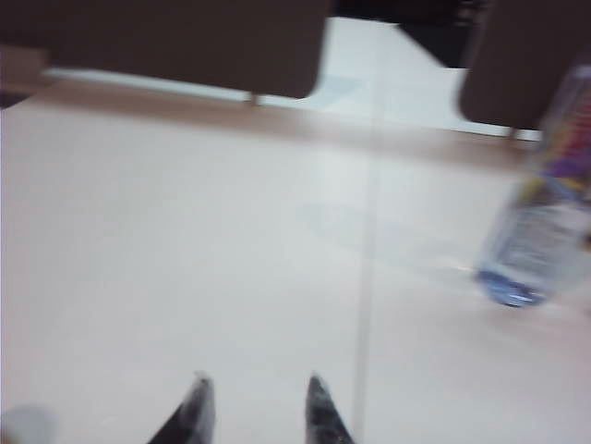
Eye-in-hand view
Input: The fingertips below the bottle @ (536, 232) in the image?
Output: yes
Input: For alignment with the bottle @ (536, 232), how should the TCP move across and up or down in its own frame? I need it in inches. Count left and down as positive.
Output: -7.3, 3.8
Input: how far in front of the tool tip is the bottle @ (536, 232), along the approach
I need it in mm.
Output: 215
